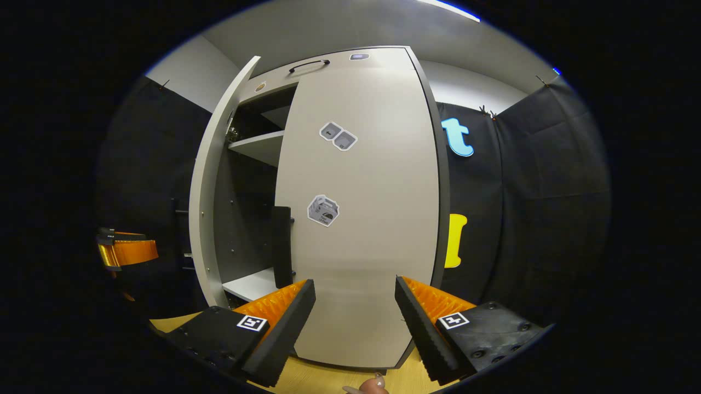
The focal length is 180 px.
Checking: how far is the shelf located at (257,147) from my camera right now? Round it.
about 40 cm
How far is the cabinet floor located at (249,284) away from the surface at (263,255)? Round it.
about 15 cm
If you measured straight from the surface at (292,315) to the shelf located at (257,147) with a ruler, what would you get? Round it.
about 46 cm
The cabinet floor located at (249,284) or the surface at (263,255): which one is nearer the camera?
the cabinet floor located at (249,284)
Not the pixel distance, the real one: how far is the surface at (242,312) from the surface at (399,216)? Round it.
about 21 cm
